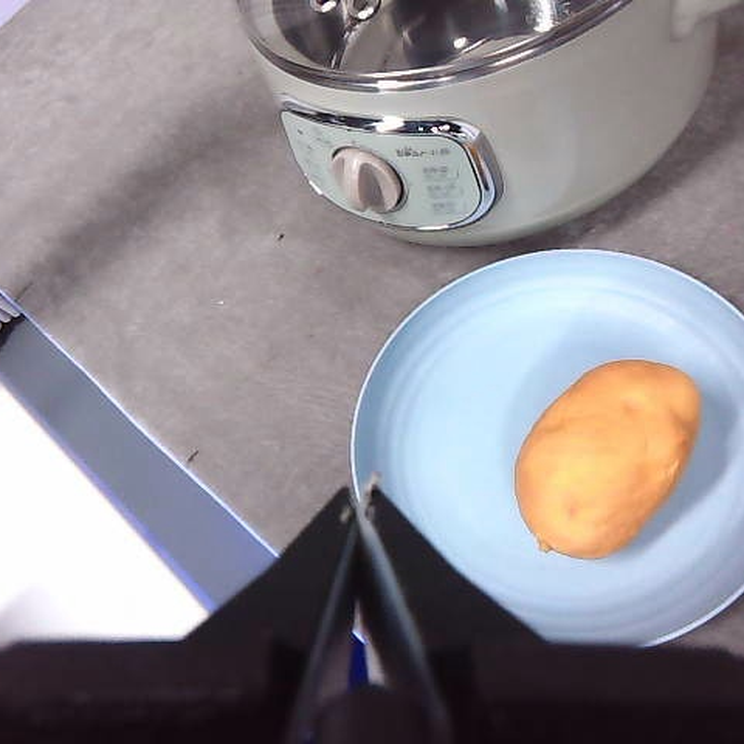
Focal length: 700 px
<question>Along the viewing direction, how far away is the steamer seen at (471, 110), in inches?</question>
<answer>Seen from the camera, the steamer seen at (471, 110) lies at a depth of 12 in.</answer>
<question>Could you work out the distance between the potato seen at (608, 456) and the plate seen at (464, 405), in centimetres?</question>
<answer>A string stretched from the potato seen at (608, 456) to the plate seen at (464, 405) would measure 10 cm.</answer>
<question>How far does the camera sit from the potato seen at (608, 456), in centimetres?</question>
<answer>The distance from the camera to the potato seen at (608, 456) is 28 cm.</answer>
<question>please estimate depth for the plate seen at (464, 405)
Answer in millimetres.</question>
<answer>The plate seen at (464, 405) lies at roughly 368 mm from the camera.</answer>
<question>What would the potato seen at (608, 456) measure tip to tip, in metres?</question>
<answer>In the real world, the longest dimension of the potato seen at (608, 456) is about 0.09 m.</answer>
